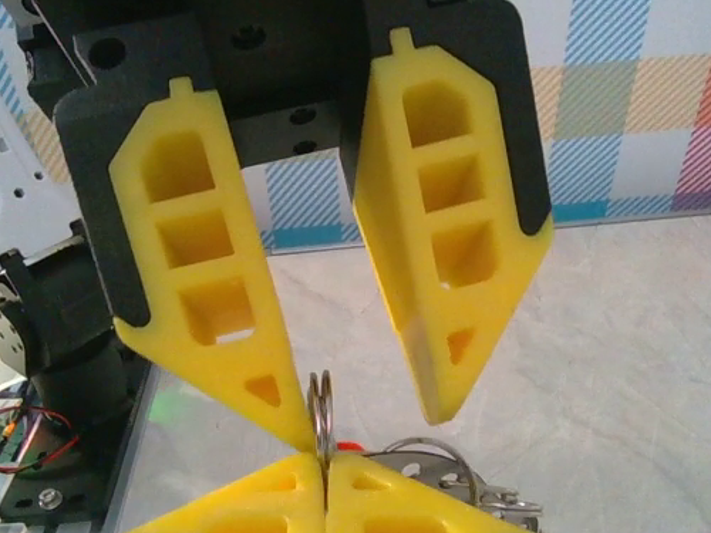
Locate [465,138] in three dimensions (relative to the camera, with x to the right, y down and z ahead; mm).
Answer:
(18, -21, 93)

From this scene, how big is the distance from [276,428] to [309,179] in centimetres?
60.6

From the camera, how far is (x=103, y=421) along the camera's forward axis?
0.399 metres

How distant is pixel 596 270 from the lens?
1.882ft

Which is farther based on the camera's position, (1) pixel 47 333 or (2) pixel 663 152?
(2) pixel 663 152

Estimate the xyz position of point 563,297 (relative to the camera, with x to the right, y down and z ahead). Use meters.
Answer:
(0.194, 0.029, 0.536)

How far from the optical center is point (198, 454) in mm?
385

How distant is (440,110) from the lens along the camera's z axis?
0.320ft

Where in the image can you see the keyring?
(322, 404)

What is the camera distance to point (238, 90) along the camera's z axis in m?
0.120

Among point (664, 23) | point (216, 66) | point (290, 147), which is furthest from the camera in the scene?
point (664, 23)

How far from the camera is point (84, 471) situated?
0.364 m

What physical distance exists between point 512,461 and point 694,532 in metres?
0.104

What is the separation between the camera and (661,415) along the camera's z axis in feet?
1.331

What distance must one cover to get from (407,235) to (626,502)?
0.332m

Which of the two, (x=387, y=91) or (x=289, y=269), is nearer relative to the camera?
(x=387, y=91)

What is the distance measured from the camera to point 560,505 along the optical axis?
0.346 m
